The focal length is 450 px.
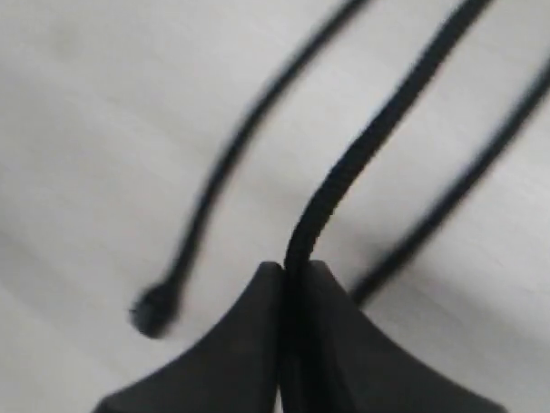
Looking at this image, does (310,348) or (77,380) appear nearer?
(310,348)

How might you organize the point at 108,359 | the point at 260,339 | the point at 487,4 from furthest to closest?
the point at 108,359, the point at 487,4, the point at 260,339

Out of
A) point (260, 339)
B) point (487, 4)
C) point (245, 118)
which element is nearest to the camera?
point (260, 339)

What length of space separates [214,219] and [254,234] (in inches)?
0.80

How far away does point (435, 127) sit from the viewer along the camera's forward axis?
176 mm

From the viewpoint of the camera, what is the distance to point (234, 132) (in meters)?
0.199

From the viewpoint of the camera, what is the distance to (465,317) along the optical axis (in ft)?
0.585

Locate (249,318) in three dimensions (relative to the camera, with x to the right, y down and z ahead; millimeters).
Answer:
(-5, 21, 86)

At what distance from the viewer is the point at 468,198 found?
175 mm

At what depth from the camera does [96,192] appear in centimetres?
22.2

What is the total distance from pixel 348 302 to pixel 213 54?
142mm

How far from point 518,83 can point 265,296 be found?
0.438ft

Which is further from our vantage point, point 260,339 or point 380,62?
point 380,62

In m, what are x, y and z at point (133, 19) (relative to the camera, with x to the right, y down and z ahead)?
(-0.066, -0.088, 0.209)

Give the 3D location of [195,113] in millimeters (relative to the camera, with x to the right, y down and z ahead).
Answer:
(-36, -42, 204)

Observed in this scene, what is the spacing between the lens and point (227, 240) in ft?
0.672

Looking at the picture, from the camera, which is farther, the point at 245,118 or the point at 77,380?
the point at 77,380

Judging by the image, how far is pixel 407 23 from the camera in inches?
6.85

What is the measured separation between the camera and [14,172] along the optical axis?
0.234 metres

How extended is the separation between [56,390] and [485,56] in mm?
255

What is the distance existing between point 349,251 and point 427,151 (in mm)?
52

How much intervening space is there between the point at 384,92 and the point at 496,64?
0.137ft

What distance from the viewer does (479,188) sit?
173 mm
